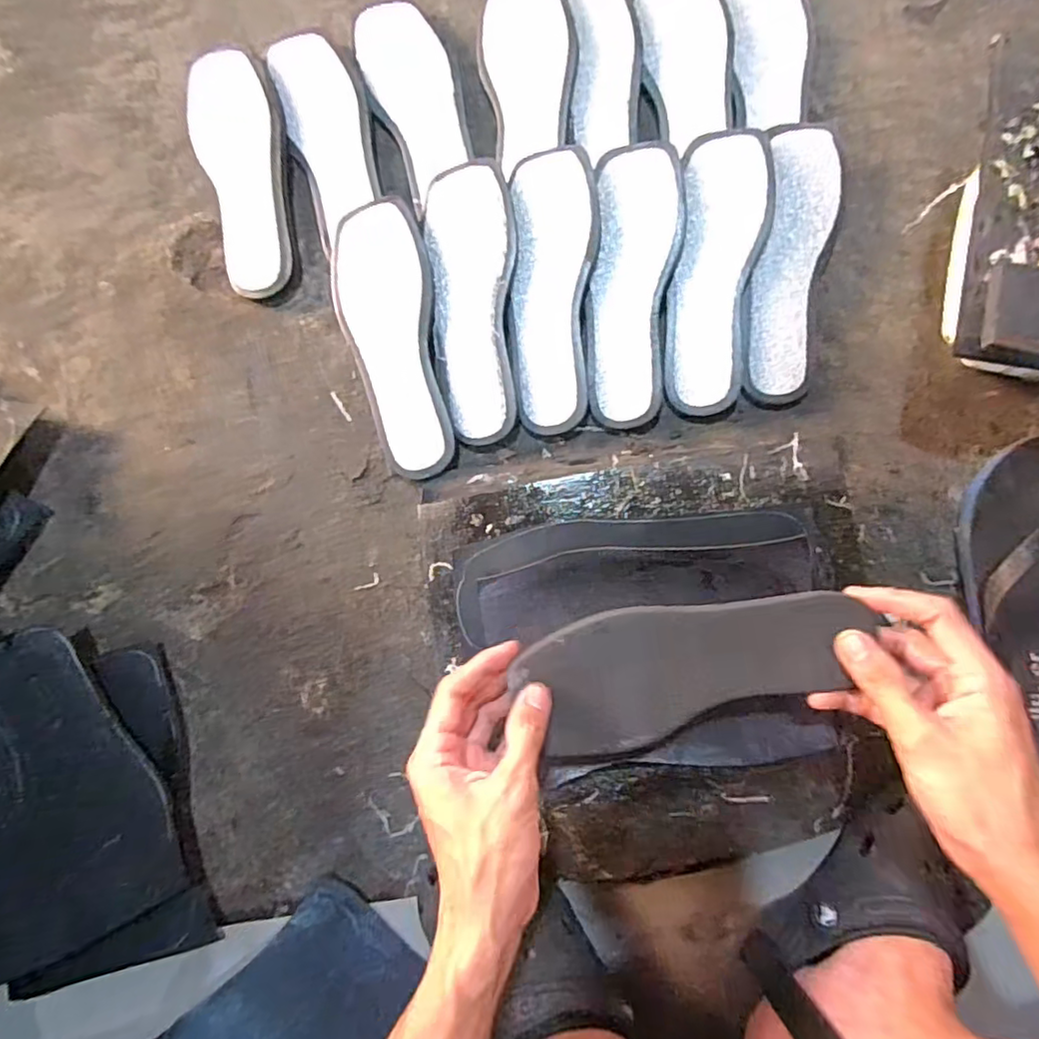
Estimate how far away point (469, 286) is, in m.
0.472
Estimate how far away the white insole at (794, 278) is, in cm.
48.3
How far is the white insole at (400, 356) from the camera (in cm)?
48.9
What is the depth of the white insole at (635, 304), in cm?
48.1
